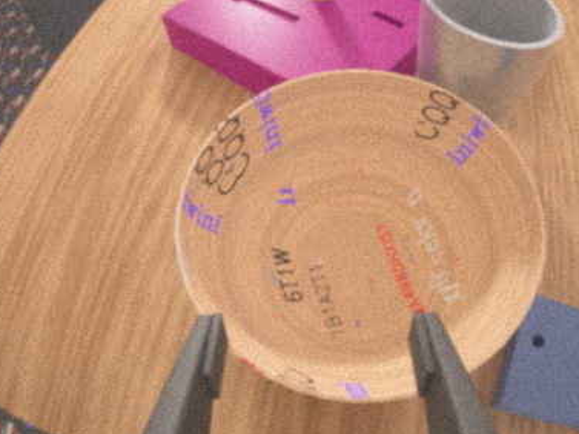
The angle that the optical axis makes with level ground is 62°.
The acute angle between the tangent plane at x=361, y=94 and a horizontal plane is 77°.
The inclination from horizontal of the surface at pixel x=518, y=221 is 75°.
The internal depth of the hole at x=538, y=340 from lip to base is 0.01 meters.
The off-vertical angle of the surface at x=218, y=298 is 23°.
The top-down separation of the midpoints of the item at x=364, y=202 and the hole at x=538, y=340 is 0.09 meters.
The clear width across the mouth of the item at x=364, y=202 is 0.13 meters.
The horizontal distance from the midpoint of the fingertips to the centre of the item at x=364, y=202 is 0.05 meters.
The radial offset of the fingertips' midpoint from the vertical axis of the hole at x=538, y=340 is 0.10 meters.
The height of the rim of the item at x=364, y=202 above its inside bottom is 0.06 meters.
